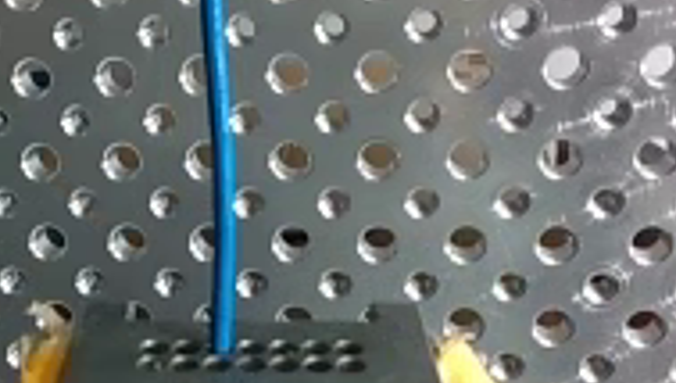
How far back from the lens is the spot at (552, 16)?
Roughly 23.8 centimeters.
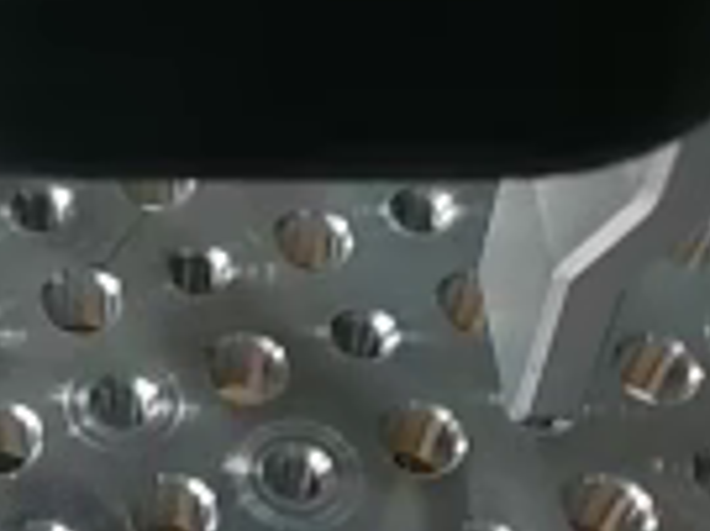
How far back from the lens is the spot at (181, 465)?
Roughly 16.6 centimeters.
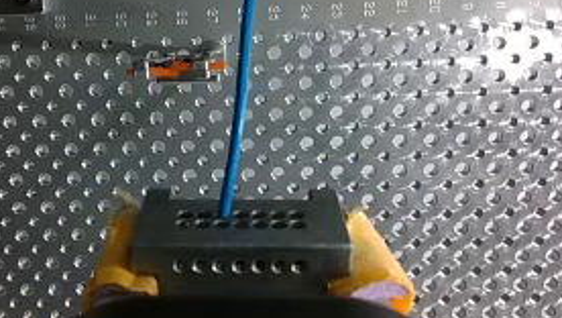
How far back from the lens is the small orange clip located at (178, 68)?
Roughly 24.3 centimeters.
